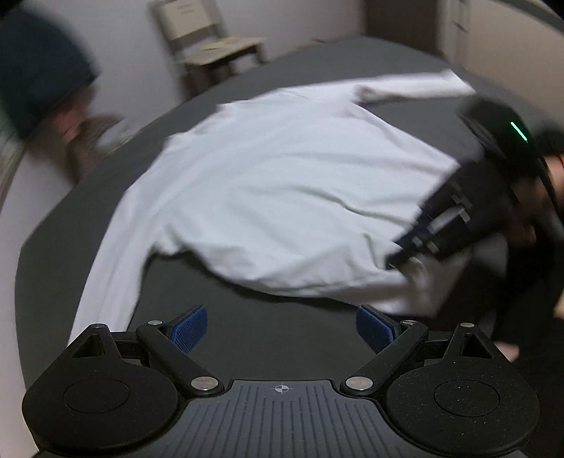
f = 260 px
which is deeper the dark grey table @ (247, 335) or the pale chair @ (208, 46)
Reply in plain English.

For the dark grey table @ (247, 335) versus the pale chair @ (208, 46), the deeper object is the pale chair.

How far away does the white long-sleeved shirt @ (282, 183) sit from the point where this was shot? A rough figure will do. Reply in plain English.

Along the camera's viewing axis, the white long-sleeved shirt @ (282, 183) is 0.35 metres out.

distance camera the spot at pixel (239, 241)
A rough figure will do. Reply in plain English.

Along the camera's viewing axis, the spot at pixel (239, 241) is 0.31 metres out.

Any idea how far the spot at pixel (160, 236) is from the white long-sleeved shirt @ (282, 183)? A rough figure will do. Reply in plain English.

Measured in 3D, the distance from the spot at pixel (160, 236) to the white long-sleeved shirt @ (282, 183) is 0.19 metres.

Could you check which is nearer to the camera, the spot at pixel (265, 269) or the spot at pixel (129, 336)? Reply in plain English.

Between the spot at pixel (265, 269) and the spot at pixel (129, 336), the lens is nearest to the spot at pixel (129, 336).

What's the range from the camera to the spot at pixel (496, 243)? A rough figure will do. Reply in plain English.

The image puts the spot at pixel (496, 243) at a depth of 0.24 metres.

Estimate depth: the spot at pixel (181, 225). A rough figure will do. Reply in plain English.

The range from the camera to the spot at pixel (181, 225) is 0.35 metres.

